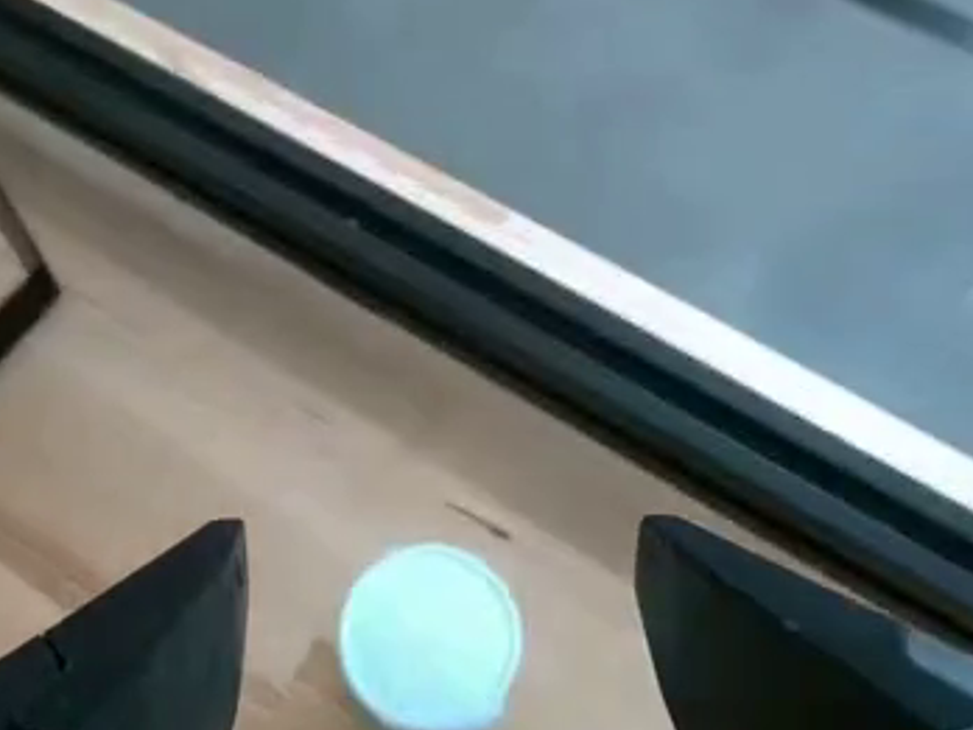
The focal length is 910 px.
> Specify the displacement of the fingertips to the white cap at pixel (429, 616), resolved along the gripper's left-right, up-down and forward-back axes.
2 millimetres left, 19 millimetres down, 14 millimetres forward
